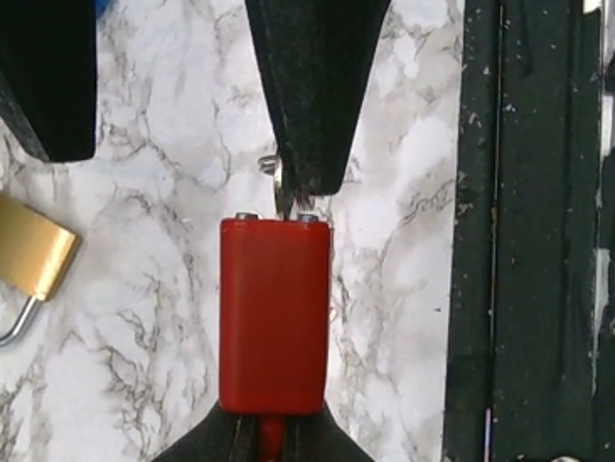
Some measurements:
Input: The spot at pixel (597, 393) vs the spot at pixel (265, 31), which is nearer the lens? Answer in JSON.
Output: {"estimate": "spot at pixel (265, 31)"}
Input: Please tell me the depth of the spot at pixel (251, 429) as seen from the camera. (in centimetres) Answer in JSON.
Output: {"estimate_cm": 10.1}
Input: Could you estimate how far the spot at pixel (369, 265) is from the camera? (in centimetres) Answer in JSON.
Output: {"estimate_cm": 42.6}
Input: Estimate depth: the spot at pixel (192, 211). (in centimetres) Answer in JSON.
Output: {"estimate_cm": 44.0}
